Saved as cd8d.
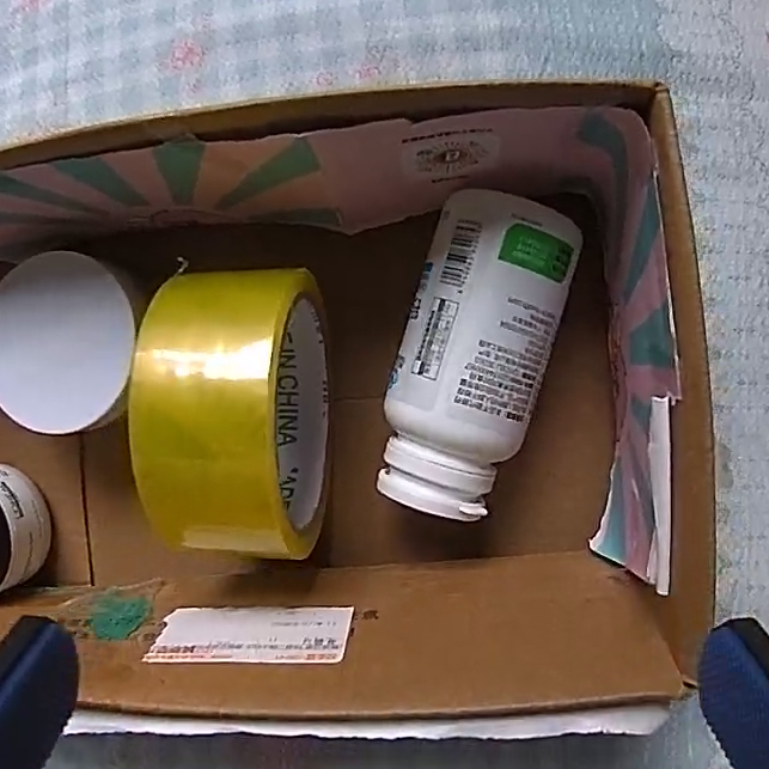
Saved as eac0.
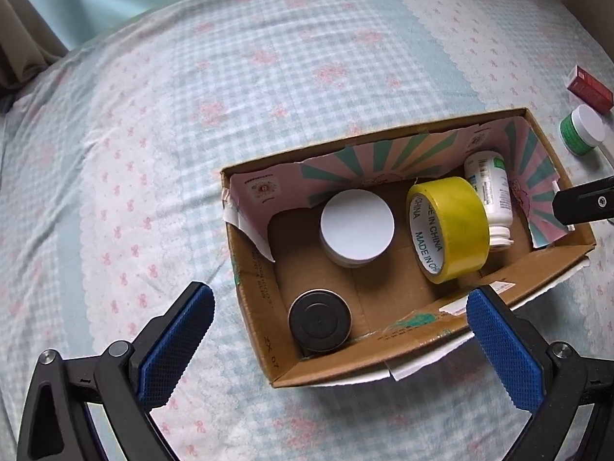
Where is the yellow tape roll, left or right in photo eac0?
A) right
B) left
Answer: A
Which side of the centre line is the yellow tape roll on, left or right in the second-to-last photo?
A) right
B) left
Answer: B
